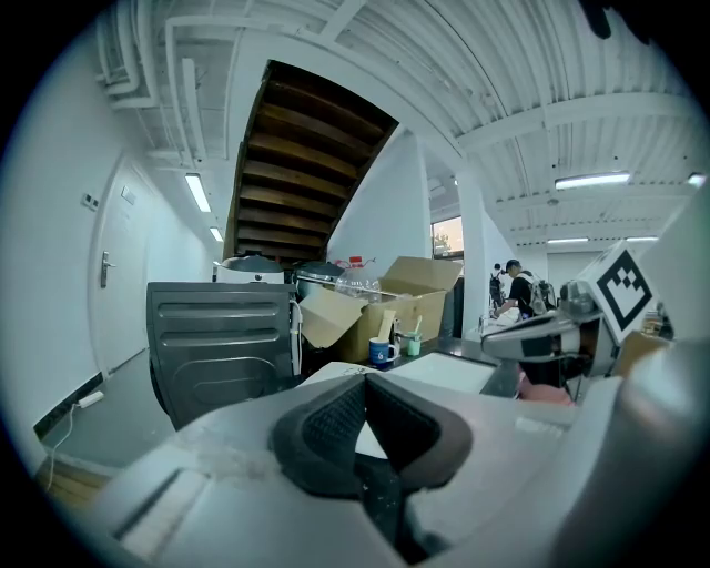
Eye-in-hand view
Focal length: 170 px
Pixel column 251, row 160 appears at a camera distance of 1.2 meters.
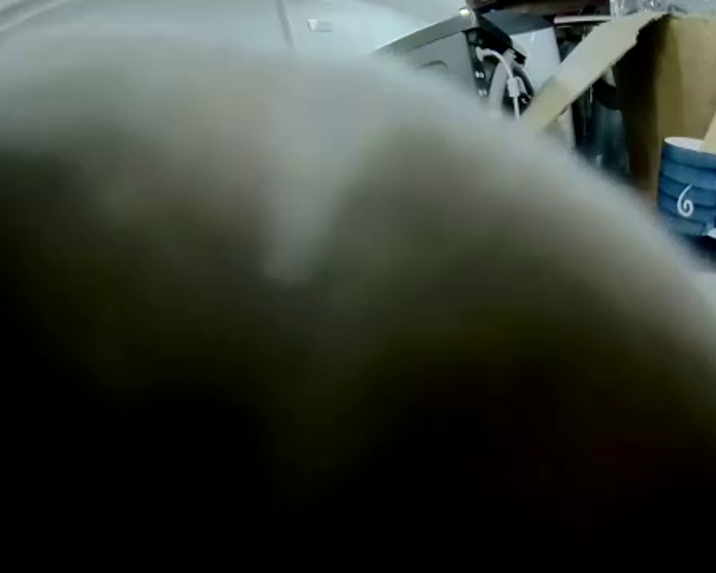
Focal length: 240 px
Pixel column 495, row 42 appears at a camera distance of 0.3 meters.
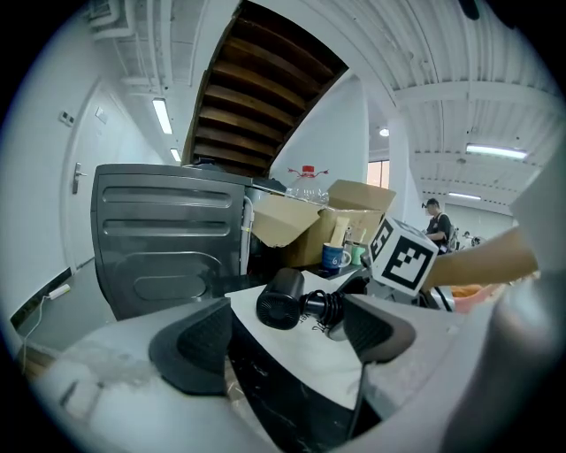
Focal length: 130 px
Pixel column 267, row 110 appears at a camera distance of 1.3 meters.
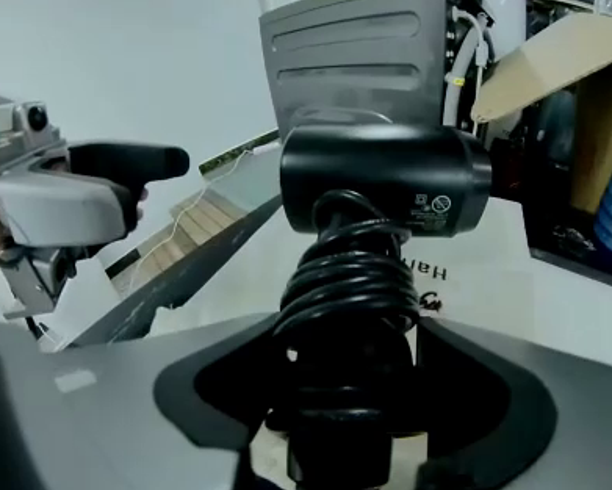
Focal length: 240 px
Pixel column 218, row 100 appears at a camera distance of 1.6 meters.
